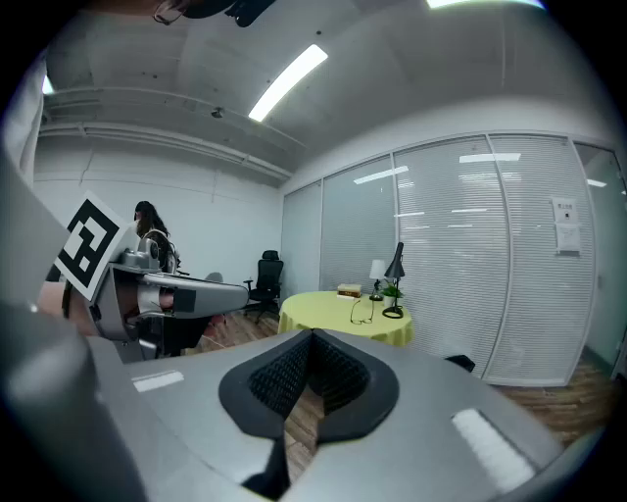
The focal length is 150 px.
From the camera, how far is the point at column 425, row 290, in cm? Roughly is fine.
122 centimetres
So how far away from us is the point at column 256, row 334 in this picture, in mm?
1781 millimetres
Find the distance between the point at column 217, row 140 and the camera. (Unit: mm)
1966 millimetres
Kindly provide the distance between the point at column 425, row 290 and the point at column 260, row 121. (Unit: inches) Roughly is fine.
120 inches
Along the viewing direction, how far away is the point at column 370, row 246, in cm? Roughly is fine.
166 centimetres
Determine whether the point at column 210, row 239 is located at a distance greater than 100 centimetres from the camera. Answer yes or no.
Yes
